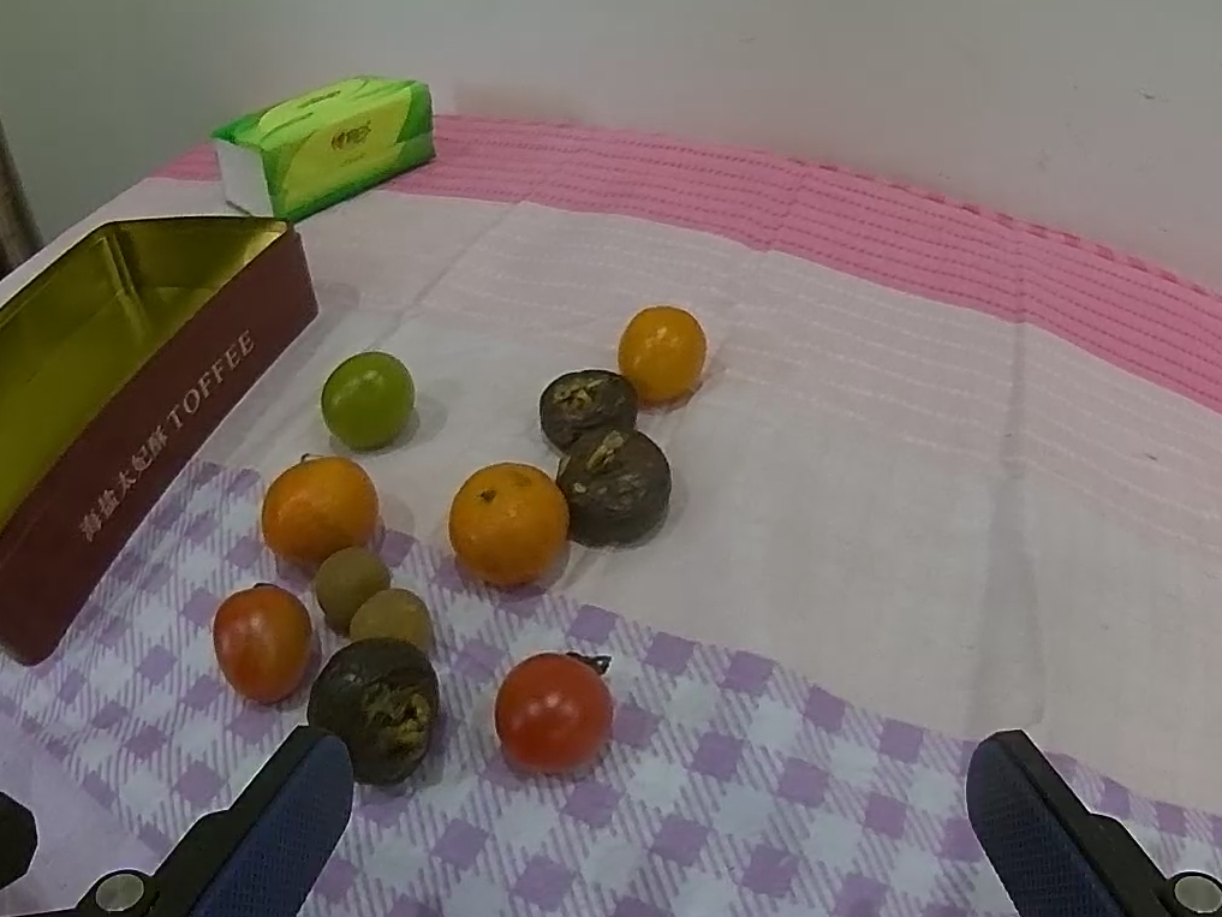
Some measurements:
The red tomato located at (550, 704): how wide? 1.2 in
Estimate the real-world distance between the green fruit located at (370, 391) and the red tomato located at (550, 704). 5.7 in
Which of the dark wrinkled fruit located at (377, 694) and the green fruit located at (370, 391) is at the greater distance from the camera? The green fruit
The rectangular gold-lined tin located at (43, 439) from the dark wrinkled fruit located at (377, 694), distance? 10.8 in
